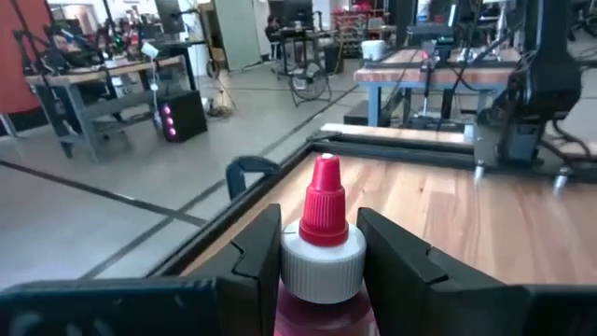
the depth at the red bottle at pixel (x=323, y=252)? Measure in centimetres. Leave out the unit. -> 8.5
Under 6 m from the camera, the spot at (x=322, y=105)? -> Yes.
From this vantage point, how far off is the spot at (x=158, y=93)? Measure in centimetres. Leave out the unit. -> 323.6
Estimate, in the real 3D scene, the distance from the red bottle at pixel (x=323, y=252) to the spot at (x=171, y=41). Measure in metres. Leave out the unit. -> 3.961
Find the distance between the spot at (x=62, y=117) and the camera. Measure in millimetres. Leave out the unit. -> 3015
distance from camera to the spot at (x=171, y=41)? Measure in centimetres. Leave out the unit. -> 343.7
